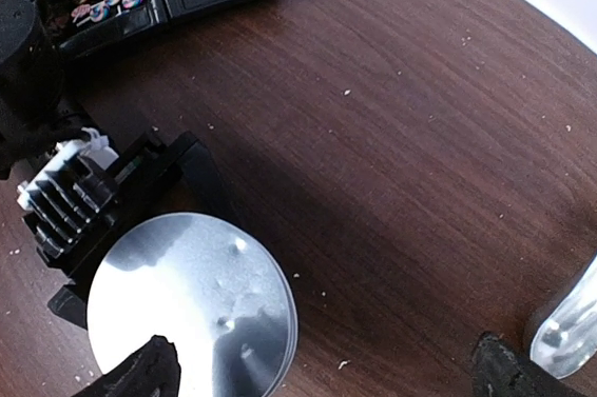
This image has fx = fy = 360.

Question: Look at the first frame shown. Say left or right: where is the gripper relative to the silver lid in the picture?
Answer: right

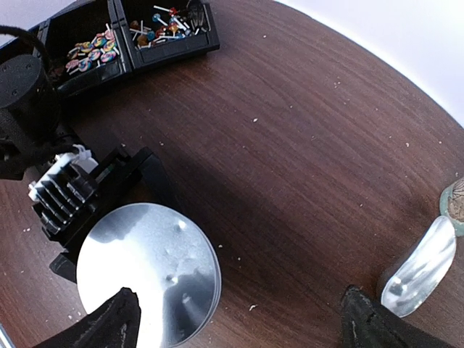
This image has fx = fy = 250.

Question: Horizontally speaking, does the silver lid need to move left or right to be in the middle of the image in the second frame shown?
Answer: right

